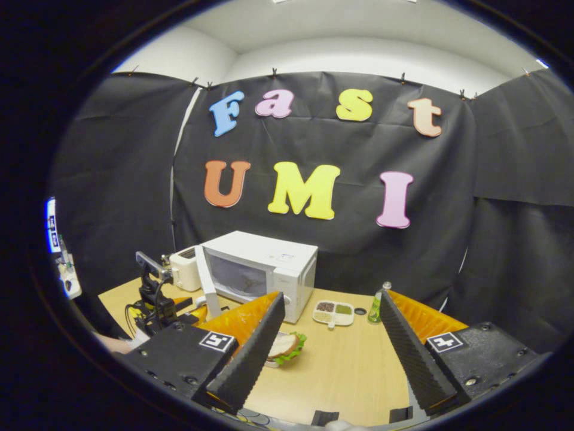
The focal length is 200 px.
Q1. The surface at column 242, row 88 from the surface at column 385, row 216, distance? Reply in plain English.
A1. Measured point to point, the surface at column 242, row 88 and the surface at column 385, row 216 are 1265 mm apart.

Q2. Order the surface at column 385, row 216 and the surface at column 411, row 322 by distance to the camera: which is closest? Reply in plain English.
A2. For the surface at column 385, row 216 versus the surface at column 411, row 322, closer to the camera is the surface at column 411, row 322.

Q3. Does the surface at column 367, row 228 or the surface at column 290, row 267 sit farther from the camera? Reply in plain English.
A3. Comparing how far the surface at column 367, row 228 and the surface at column 290, row 267 are from the camera, the farther is the surface at column 367, row 228.

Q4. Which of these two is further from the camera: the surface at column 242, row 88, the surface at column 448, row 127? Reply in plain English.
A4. Of the surface at column 242, row 88 and the surface at column 448, row 127, the more remote from the camera is the surface at column 242, row 88.

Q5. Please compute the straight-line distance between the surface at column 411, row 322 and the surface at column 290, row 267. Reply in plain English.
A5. As the crow flies, the surface at column 411, row 322 to the surface at column 290, row 267 is 520 mm.

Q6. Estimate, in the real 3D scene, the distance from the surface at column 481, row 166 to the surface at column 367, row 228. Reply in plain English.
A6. The straight-line distance between the surface at column 481, row 166 and the surface at column 367, row 228 is 726 mm.

